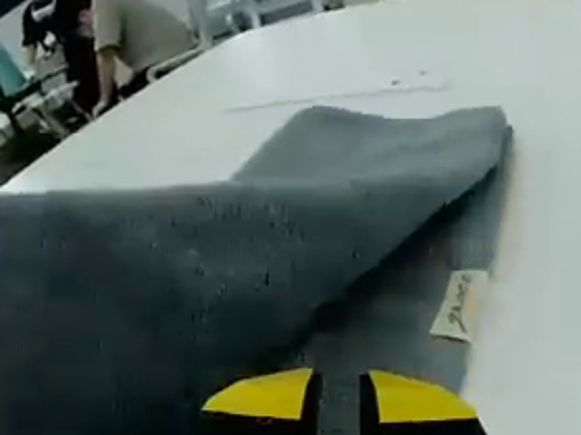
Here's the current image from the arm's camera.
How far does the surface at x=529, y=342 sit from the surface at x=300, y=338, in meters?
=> 0.100 meters
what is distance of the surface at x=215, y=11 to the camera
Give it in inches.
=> 97.1 inches
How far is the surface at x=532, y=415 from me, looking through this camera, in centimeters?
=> 13.1 centimeters
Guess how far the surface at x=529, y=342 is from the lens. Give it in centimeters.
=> 15.7 centimeters
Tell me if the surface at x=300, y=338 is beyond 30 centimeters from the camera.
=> No
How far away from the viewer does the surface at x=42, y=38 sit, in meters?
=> 1.995 meters
